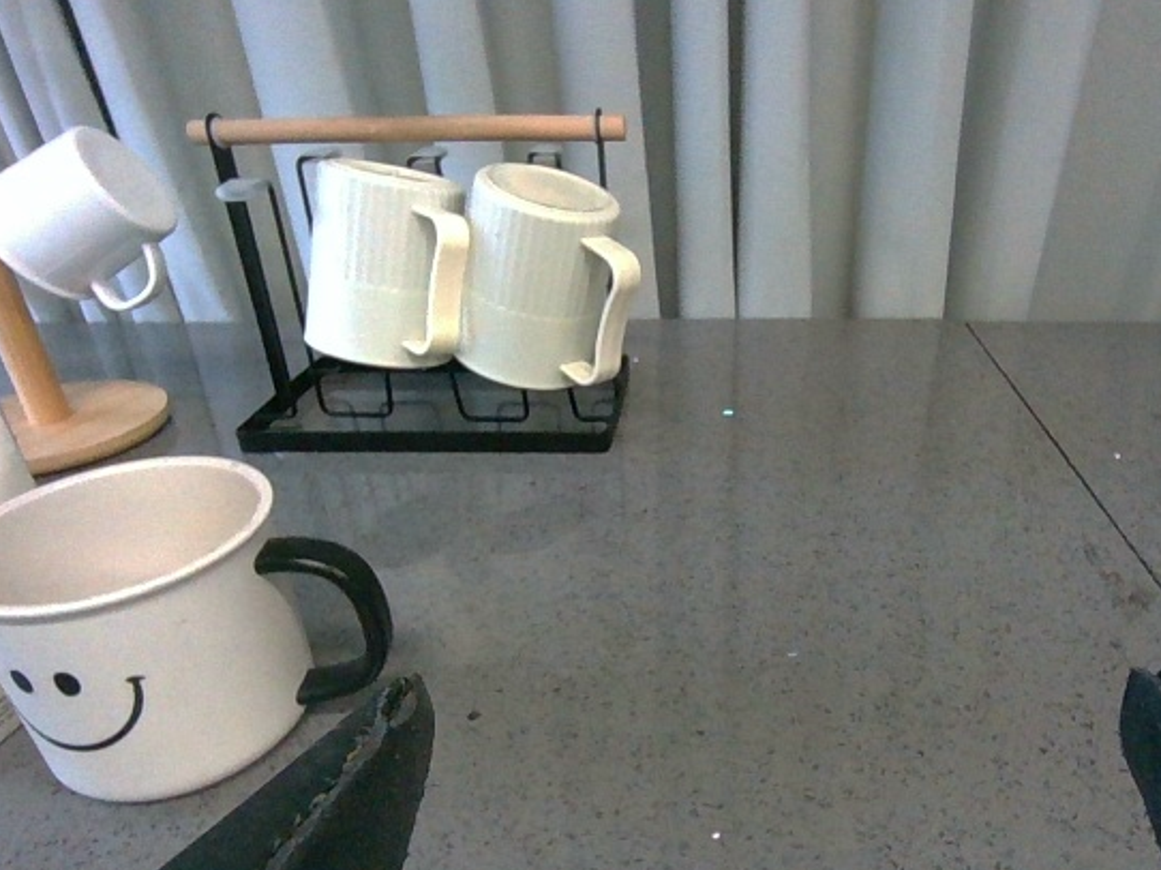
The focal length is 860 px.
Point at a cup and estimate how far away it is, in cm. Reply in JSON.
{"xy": [146, 622], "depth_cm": 25.0}
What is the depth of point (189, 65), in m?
0.651
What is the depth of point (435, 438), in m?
0.506
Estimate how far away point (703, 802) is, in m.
0.282
